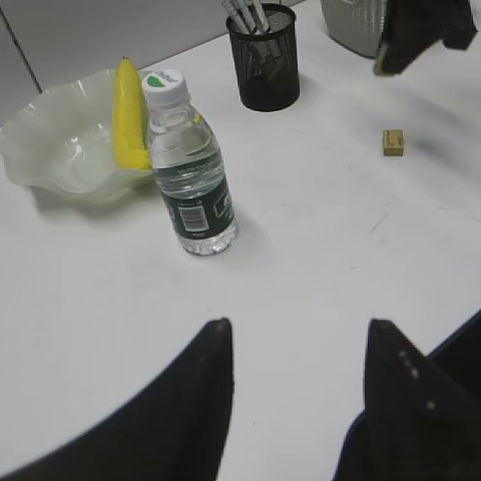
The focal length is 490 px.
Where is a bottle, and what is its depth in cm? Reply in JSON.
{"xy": [187, 164], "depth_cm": 38.8}
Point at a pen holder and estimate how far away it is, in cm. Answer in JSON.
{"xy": [265, 57], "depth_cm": 56.8}
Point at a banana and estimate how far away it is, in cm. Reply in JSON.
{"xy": [129, 149], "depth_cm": 52.2}
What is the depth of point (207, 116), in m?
0.62
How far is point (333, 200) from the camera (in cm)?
50.2
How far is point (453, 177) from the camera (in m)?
0.51
